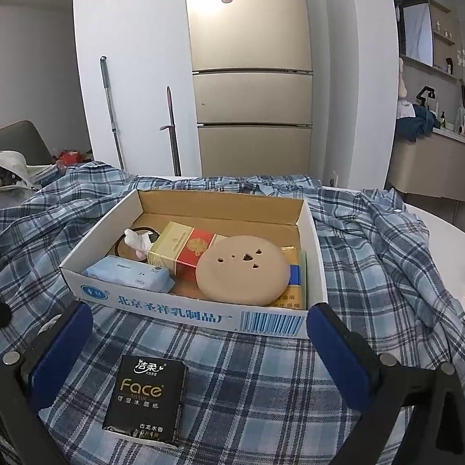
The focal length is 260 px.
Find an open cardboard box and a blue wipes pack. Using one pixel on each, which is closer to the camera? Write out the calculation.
Open cardboard box: pixel (190, 316), depth ~ 20.1 cm
Blue wipes pack: pixel (130, 273), depth ~ 22.6 cm
Comparison: 20.1 < 22.6
Answer: open cardboard box
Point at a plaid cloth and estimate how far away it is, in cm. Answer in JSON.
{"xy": [282, 410], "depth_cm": 14.0}
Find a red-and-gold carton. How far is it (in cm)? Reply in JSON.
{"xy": [182, 250], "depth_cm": 25.1}
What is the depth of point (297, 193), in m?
0.38
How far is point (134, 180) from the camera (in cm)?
47.7
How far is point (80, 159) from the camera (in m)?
2.82
